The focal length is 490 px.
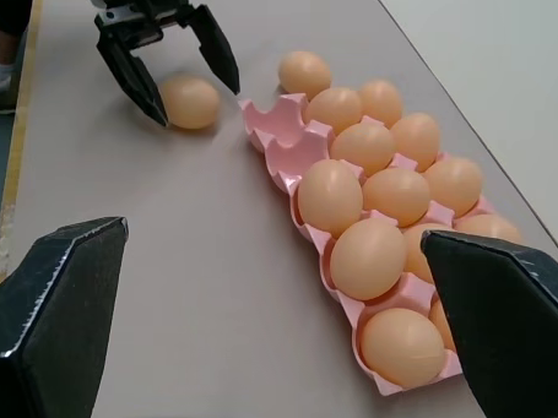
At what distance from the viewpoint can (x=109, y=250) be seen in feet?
0.28

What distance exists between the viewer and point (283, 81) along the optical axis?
16.10 inches

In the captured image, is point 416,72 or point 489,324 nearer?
point 489,324

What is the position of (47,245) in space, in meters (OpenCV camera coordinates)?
(-0.035, 0.006, 0.071)

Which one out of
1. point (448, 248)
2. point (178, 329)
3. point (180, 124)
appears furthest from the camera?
point (180, 124)

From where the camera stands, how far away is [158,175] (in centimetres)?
33.0

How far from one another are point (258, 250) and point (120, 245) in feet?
0.71

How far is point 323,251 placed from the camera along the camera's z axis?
0.918 feet

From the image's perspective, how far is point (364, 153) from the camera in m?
0.33

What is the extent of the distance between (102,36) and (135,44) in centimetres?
3.1

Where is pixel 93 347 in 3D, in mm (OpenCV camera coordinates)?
(-30, 23, 78)

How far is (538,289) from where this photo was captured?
0.07 metres

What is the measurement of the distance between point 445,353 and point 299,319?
80 mm

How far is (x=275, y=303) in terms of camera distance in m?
0.29

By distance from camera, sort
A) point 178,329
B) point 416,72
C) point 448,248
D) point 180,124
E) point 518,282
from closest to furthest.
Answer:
point 518,282 < point 448,248 < point 178,329 < point 180,124 < point 416,72

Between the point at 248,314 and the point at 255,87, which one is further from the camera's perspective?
the point at 255,87

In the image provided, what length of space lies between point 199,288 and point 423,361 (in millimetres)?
125

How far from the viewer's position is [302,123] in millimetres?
367

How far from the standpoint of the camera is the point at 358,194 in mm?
297

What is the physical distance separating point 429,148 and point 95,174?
0.770 feet

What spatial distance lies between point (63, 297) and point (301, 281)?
0.24 m

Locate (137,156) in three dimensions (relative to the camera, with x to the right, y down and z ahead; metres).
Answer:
(-0.100, -0.038, 0.338)

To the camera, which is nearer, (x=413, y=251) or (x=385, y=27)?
(x=413, y=251)
